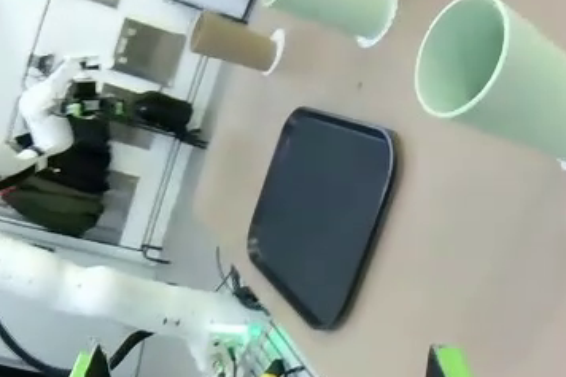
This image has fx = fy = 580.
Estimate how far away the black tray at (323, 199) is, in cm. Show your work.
Physical size ≈ 26.1 cm
Edges: (290, 302), (350, 120)
Size in the image = √((350 − 290)² + (302 − 120)²) = 192 px
Depth = focal length × physical size / size in the image = 580 × 26.1 / 192 = 78.8 cm
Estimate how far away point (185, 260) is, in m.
4.017
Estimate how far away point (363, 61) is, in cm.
77.3
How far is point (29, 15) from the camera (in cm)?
416.1
